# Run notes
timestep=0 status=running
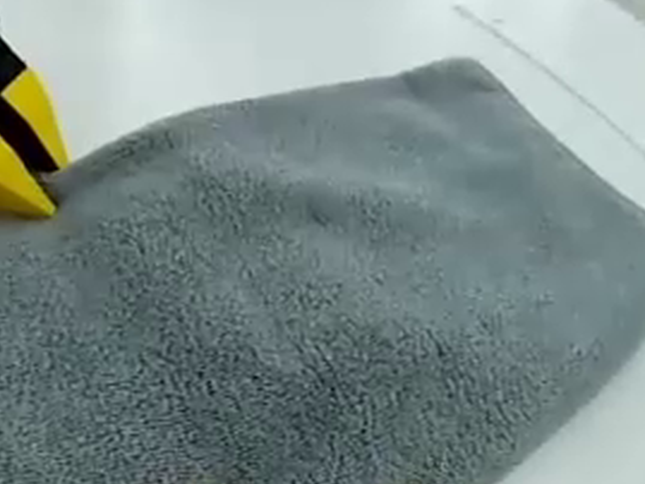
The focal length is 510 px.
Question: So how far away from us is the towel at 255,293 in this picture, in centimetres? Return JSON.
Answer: {"value_cm": 15.2}

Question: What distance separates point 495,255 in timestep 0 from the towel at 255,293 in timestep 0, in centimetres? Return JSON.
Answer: {"value_cm": 9.3}

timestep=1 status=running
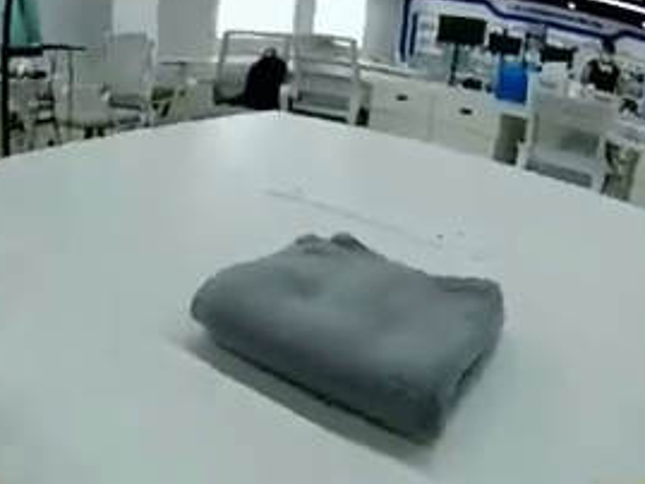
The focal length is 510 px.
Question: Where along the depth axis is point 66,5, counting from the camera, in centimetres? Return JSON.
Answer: {"value_cm": 418.8}

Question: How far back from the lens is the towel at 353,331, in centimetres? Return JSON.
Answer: {"value_cm": 32.1}

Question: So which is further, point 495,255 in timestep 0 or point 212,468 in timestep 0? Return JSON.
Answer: {"value": "point 495,255 in timestep 0"}

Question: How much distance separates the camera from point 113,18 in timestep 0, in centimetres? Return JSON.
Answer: {"value_cm": 30.0}

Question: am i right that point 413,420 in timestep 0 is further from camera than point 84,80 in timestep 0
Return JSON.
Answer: {"value": false}

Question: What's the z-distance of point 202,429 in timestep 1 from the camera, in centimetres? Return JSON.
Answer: {"value_cm": 26.7}

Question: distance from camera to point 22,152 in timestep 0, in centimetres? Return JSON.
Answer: {"value_cm": 17.1}

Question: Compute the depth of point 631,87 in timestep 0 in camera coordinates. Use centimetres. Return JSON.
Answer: {"value_cm": 43.9}

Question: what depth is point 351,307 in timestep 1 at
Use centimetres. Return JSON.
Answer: {"value_cm": 34.9}

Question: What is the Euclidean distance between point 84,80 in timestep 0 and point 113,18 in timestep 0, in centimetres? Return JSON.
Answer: {"value_cm": 8.9}

